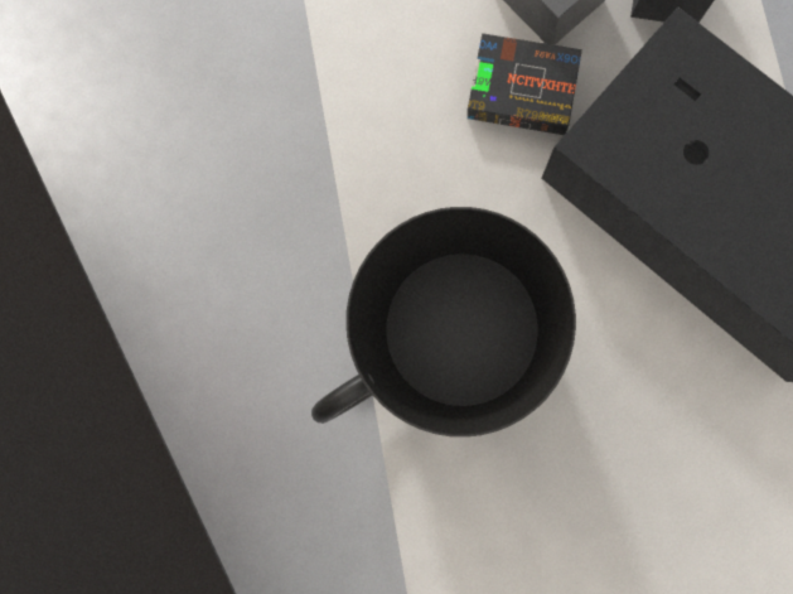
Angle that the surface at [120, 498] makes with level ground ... 90 deg
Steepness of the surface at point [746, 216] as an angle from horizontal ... 0 deg
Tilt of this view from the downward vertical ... 8 deg
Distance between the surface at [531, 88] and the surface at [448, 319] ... 139 mm
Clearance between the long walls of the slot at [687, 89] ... 5 mm
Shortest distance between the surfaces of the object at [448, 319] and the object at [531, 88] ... 77 mm
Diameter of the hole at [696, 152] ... 13 mm
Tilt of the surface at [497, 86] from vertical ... 90 deg
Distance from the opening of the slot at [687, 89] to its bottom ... 4 mm
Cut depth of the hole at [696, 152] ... 7 mm
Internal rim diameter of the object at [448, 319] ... 96 mm
